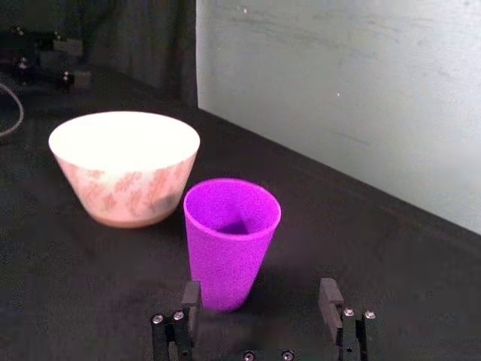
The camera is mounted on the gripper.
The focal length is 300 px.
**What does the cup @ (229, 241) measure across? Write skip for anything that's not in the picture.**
56 mm.

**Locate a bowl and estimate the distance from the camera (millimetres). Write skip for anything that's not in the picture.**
(124, 169), 229 mm

